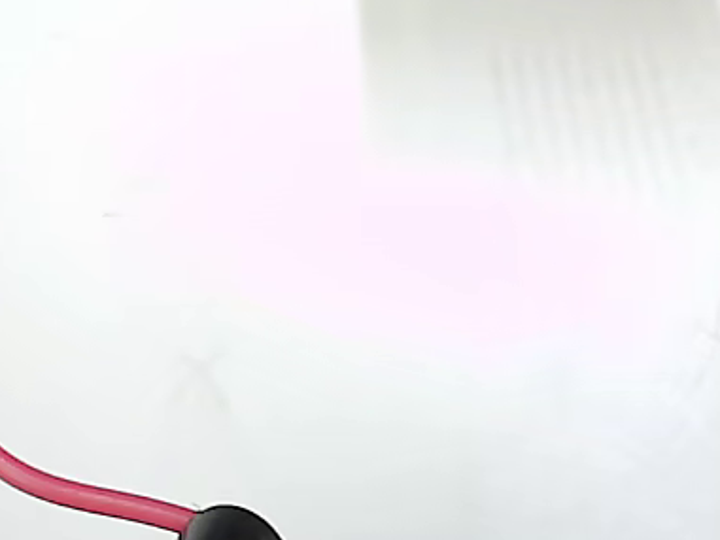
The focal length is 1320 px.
Query: Give me the depth of the surface at (418, 399).
Result: 26.7 cm.
Query: Give me the depth of the surface at (603, 110).
Result: 29.7 cm.
Query: Give me the depth of the surface at (543, 495).
Result: 25.7 cm.
Query: Give me the depth of the surface at (431, 138).
Result: 29.5 cm.
Query: Give me the depth of the surface at (93, 202).
Result: 29.0 cm.
Query: Give me the depth of the surface at (242, 223).
Result: 28.6 cm.
Query: Distance of the surface at (180, 299) from the lens?
Result: 27.9 cm.
